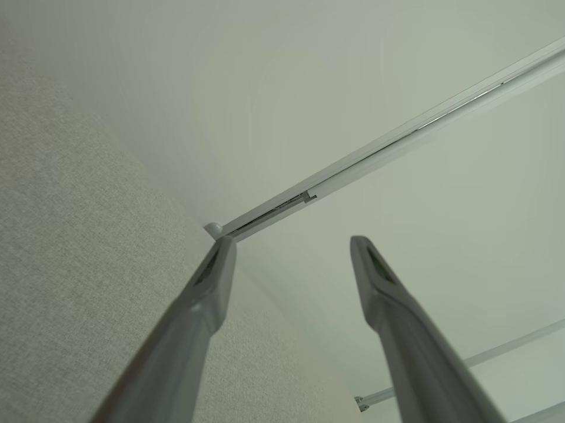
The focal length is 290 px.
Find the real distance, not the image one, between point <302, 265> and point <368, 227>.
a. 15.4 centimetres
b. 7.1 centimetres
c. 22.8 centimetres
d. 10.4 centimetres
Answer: c
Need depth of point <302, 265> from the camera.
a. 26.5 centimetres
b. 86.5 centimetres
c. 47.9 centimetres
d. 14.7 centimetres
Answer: b
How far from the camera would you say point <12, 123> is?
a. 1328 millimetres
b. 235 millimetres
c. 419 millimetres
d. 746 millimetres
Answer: b
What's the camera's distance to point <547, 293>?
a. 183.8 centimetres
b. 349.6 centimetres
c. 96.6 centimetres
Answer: c
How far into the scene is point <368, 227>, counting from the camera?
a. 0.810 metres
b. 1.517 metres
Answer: a
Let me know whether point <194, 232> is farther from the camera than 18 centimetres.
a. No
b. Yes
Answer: b
